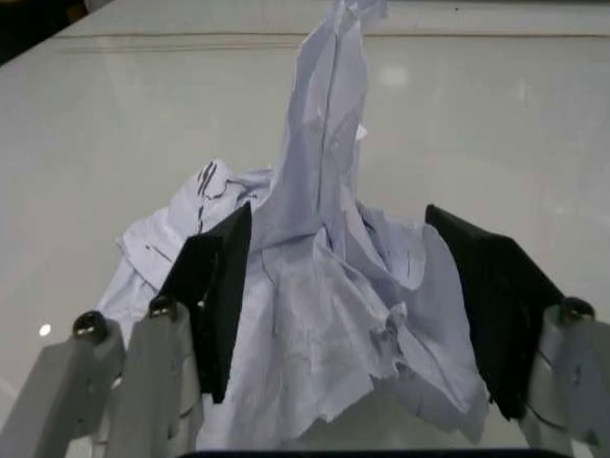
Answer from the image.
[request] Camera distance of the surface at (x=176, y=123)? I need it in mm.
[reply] 250 mm
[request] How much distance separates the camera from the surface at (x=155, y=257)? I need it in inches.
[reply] 6.7 in
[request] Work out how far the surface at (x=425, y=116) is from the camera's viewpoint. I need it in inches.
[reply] 8.7 in
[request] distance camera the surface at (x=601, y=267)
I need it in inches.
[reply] 5.6 in
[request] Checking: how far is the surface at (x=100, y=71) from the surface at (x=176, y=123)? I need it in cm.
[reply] 13.6 cm
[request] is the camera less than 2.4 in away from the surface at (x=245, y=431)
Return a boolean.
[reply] false
